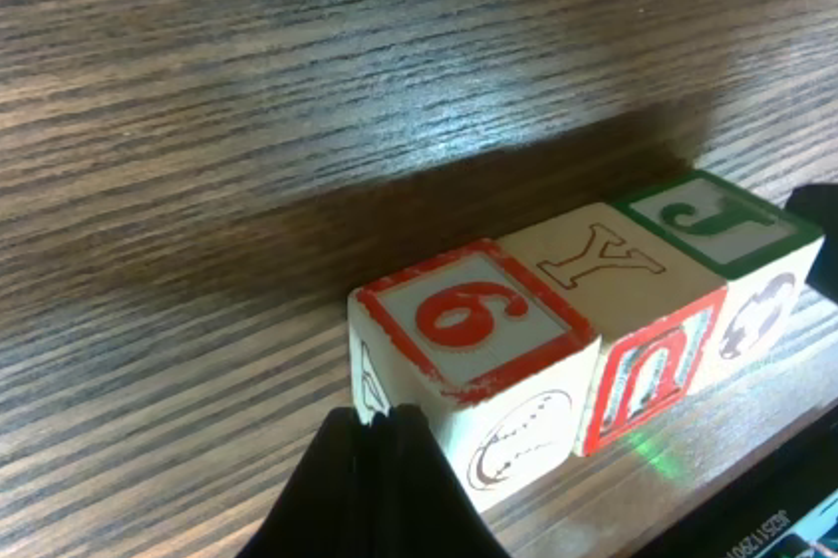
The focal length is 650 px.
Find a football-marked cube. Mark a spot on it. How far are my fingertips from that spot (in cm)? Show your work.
Where the fingertips would meet: at (373, 440), depth ~ 9.5 cm
Football-marked cube: at (471, 342), depth ~ 9.6 cm
Ahead = object depth - fingertip depth = 9.6 - 9.5 = 0.1 cm
Right of the fingertips ~ 1.5 cm
Down from the fingertips ~ -1.4 cm
Distance = sqrt(ahead**2 + right**2 + down**2) = sqrt(0.1**2 + 1.5**2 + (-1.4)**2) = 2.1 cm
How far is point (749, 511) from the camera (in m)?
0.298
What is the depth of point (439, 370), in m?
0.092
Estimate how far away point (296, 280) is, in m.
0.100
